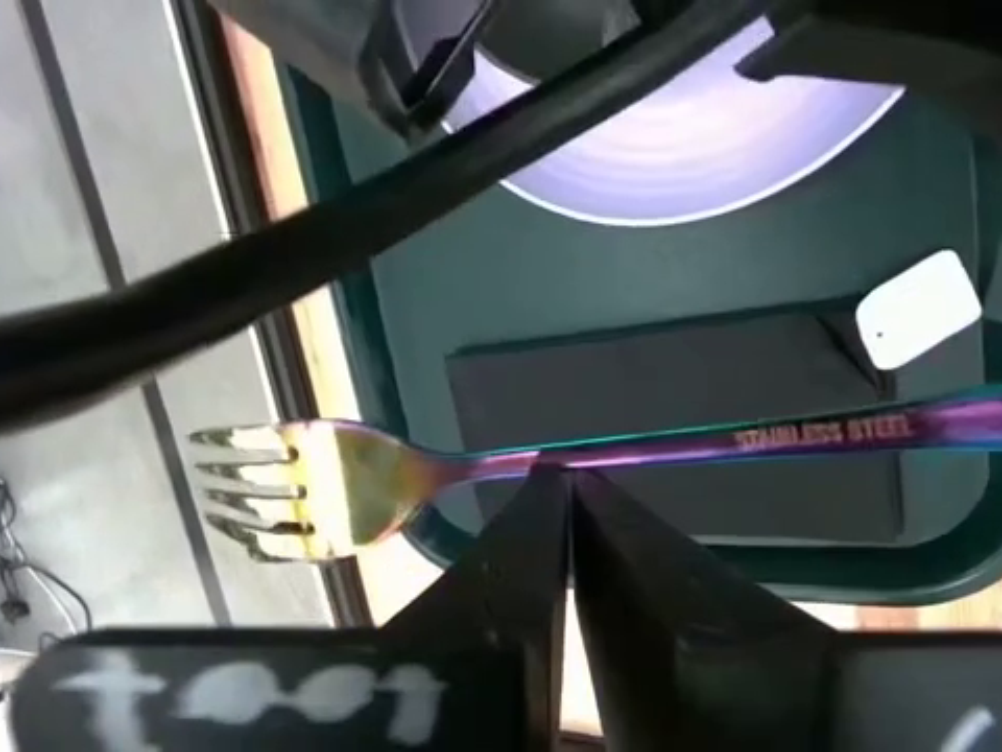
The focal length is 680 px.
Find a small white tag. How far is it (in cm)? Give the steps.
Pixel: (921, 306)
Edges: (896, 275), (937, 346)
Apparent span = sqrt((937 - 896)^2 + (346 - 275)^2) = 82 px
Real span ≈ 3.6 cm
Distance from the camera = focal length * real span / apparent span = 680 * 3.6 / 82 = 29.9 cm
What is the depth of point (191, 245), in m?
1.646
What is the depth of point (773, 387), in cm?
33.1
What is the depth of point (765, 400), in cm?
33.5
